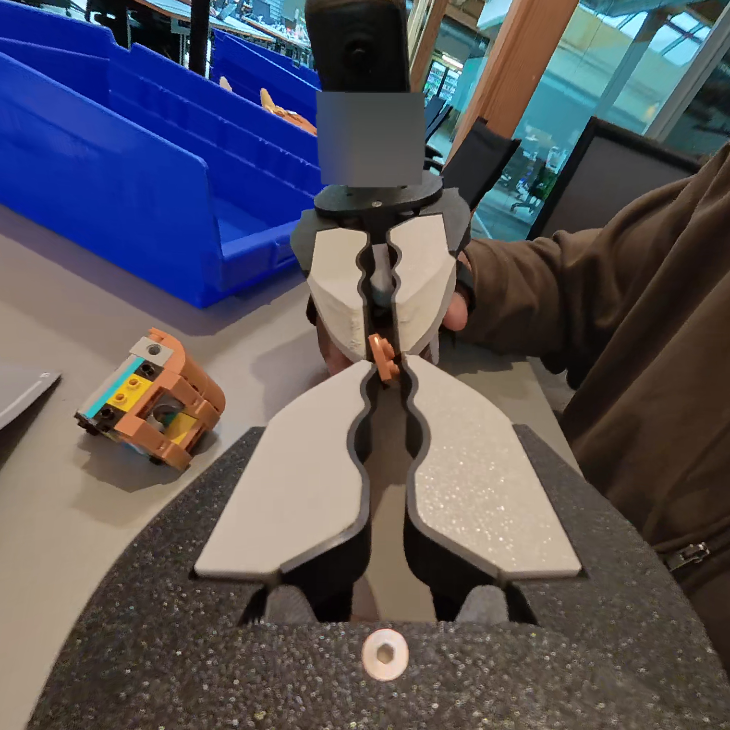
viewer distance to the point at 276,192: 432 mm
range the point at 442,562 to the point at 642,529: 274 mm
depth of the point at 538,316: 360 mm
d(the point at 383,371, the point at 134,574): 91 mm
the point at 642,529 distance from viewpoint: 254 mm
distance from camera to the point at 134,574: 63 mm
